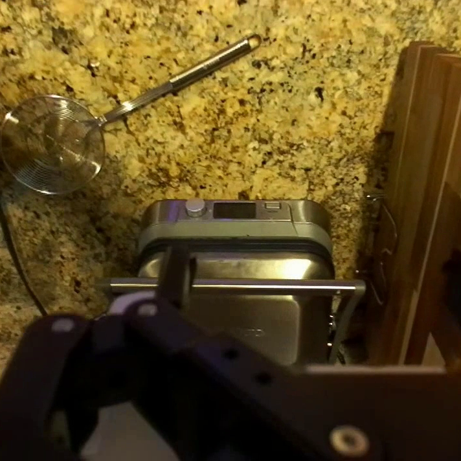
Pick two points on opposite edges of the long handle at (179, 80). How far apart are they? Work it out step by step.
Actual span ~ 26.0 cm
Edge pixels: (100, 123), (260, 38)
Apparent span = sqrt((260 - 100)**2 + (123 - 38)**2) = 181 px
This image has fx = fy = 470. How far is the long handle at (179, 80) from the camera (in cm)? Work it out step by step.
Depth = focal length * actual span / apparent span = 470 * 26.0 / 181 = 67.5 cm
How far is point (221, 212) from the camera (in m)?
0.719
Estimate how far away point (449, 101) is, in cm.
49.1
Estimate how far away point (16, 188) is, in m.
0.762
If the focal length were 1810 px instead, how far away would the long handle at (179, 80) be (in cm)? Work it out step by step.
Depth = focal length * actual span / apparent span = 1810 * 26.0 / 181 = 260.0 cm
